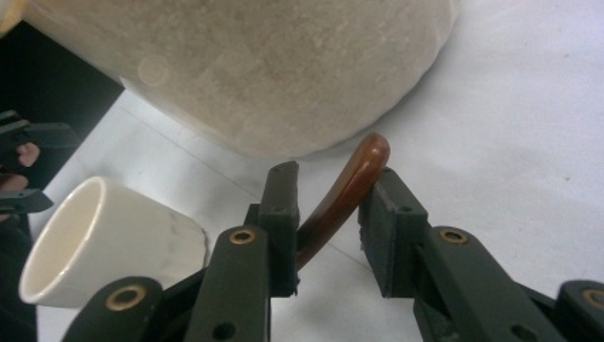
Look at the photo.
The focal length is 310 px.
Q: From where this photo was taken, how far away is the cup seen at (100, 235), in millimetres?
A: It's about 135 mm away.
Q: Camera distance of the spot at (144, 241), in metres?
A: Looks like 0.152 m.
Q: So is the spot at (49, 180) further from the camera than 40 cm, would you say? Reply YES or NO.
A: YES
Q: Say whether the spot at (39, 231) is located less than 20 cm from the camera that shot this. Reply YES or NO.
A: NO
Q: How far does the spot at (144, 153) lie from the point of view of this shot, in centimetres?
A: Maybe 32.2 cm.
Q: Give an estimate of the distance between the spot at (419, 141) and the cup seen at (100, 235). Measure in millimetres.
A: ~148 mm
